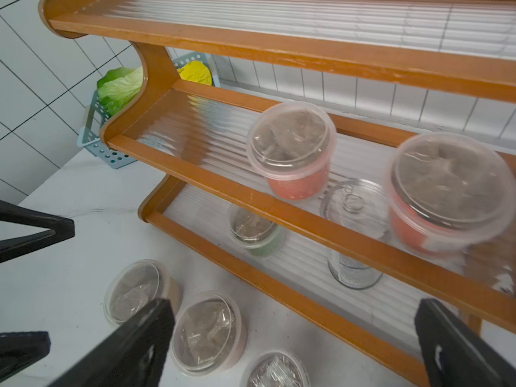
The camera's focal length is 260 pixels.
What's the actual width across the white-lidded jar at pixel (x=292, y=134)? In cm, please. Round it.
8 centimeters
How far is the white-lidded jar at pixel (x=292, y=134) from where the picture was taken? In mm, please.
224 millimeters
